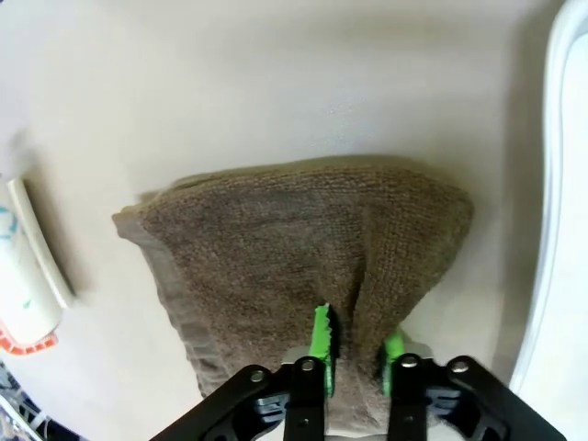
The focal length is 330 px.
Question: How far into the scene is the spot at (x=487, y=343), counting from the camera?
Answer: 5.6 in

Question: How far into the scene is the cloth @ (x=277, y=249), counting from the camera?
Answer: 5.6 in

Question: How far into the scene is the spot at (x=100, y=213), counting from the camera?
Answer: 7.1 in

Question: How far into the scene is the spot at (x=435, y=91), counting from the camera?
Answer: 4.3 in

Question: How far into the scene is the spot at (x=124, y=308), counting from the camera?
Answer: 8.3 in

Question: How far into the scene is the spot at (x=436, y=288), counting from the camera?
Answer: 5.5 in

